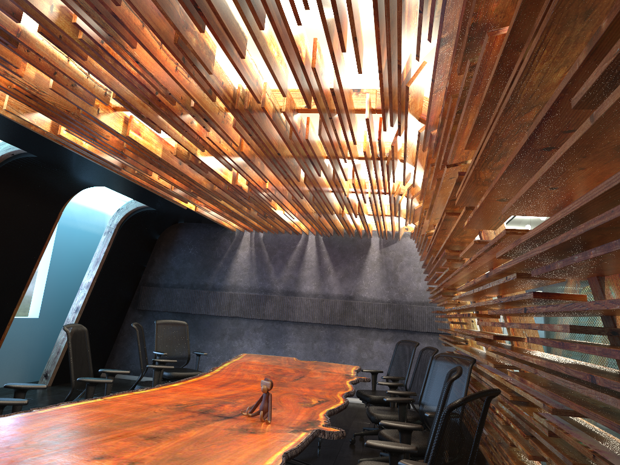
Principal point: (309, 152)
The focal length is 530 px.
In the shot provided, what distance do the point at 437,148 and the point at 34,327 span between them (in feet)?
27.2

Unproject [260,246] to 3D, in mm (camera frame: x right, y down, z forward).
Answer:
(-980, 1865, 10550)

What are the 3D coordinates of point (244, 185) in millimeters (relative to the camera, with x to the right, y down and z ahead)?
(-833, 419, 6799)

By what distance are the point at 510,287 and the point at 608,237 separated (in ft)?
5.23

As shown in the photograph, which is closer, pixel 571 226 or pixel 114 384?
pixel 571 226

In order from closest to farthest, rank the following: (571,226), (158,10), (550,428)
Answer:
(571,226) < (550,428) < (158,10)

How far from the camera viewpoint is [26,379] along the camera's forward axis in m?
8.95

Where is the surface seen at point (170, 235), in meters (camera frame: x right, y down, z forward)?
(-2.87, 1.71, 10.92)

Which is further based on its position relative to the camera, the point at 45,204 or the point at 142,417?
the point at 45,204

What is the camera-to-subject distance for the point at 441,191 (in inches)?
168

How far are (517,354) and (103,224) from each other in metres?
10.0

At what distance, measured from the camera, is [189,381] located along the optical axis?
477 centimetres

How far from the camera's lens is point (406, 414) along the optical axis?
512 cm

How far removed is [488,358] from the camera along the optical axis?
163 inches

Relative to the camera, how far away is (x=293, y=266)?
10.3 meters

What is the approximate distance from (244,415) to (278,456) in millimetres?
974

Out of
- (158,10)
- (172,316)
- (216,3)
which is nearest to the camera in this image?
(216,3)

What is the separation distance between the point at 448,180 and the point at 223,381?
284cm

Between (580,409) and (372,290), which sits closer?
(580,409)

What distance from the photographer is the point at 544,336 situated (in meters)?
5.95

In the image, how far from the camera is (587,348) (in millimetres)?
1618

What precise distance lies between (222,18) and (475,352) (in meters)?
3.77

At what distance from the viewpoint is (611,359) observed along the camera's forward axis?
4.08 meters
